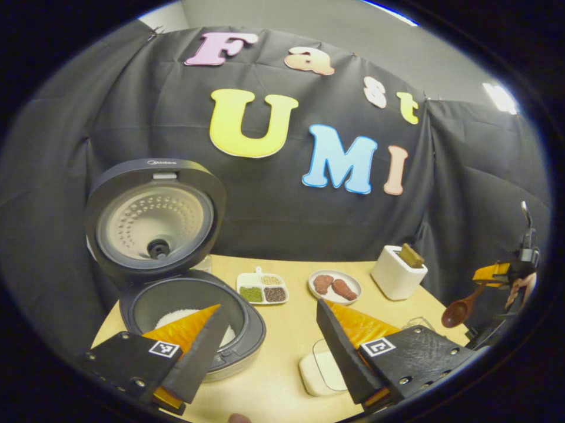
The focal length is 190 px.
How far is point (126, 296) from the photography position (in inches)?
9.06

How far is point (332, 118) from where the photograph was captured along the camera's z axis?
738mm

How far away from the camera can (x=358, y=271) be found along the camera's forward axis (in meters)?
0.806

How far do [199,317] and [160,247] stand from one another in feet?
0.817

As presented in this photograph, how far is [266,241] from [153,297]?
1.878ft

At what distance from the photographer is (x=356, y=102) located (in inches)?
28.80

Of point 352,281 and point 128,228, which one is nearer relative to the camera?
point 128,228

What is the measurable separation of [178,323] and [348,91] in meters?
1.055

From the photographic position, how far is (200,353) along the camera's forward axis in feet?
0.219

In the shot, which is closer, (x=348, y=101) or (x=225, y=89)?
(x=225, y=89)

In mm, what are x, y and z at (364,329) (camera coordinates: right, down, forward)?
(52, 80, 85)

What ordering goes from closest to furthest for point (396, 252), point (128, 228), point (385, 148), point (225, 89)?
point (128, 228) < point (225, 89) < point (396, 252) < point (385, 148)

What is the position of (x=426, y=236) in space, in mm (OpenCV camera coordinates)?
(922, 167, 928)

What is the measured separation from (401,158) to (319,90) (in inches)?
22.98

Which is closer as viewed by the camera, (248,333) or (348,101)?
(248,333)

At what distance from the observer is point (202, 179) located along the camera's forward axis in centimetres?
26.2

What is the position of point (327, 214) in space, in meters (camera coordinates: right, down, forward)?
(0.215, 0.013, 0.879)

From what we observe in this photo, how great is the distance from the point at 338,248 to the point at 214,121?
0.903 meters

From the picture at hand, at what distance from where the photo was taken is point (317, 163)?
78.4 centimetres

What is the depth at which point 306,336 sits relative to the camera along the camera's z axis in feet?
1.319

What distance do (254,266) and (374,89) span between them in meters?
1.163

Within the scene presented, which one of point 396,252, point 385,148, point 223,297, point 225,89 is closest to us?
point 223,297

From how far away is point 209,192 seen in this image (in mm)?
288
